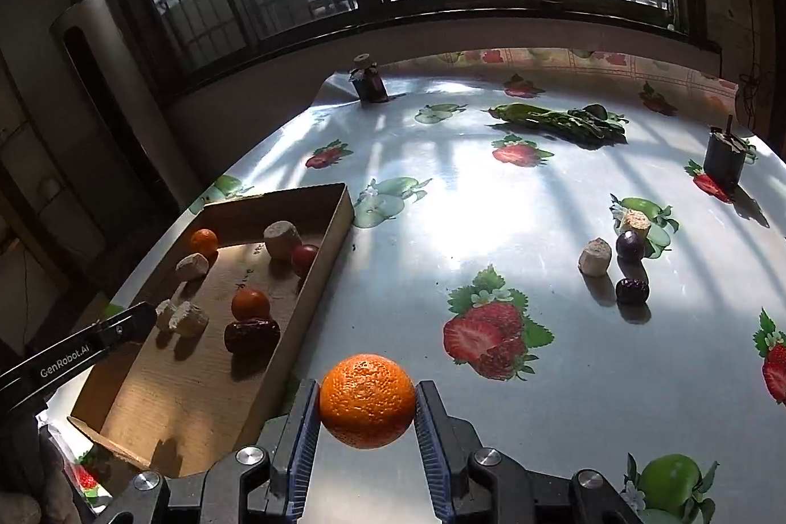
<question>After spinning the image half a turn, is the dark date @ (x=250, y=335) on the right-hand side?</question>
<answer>yes</answer>
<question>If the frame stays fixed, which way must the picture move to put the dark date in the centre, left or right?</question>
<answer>right</answer>
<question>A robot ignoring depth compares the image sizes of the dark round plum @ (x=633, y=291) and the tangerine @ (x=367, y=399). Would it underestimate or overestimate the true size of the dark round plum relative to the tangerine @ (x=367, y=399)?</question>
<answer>underestimate</answer>
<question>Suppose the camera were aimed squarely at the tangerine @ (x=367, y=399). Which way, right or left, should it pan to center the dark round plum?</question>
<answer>right</answer>
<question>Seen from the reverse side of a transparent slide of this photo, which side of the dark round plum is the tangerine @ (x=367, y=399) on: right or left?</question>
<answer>right</answer>
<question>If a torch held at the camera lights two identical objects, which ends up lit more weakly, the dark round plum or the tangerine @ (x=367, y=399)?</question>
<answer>the dark round plum</answer>
